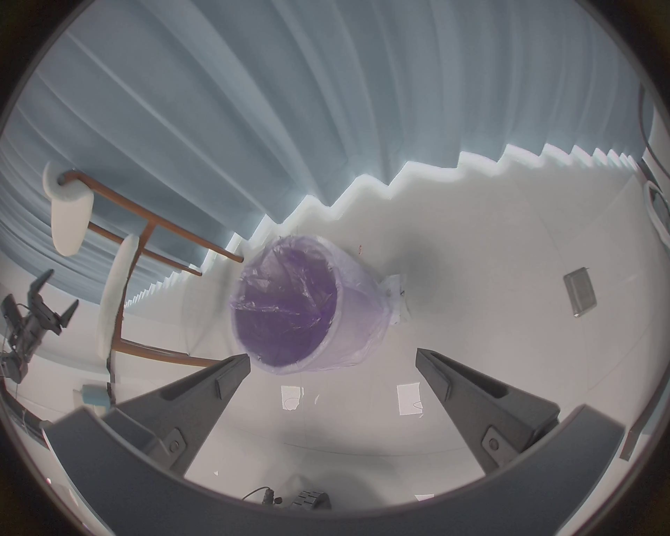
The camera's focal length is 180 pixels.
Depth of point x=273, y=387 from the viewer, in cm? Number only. 47.7
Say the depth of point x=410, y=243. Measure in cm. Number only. 48.5
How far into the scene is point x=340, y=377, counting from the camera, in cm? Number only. 42.5
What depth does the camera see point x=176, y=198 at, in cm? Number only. 50.8
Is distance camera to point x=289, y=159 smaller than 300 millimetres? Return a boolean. false
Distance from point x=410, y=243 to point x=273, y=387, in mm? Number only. 597
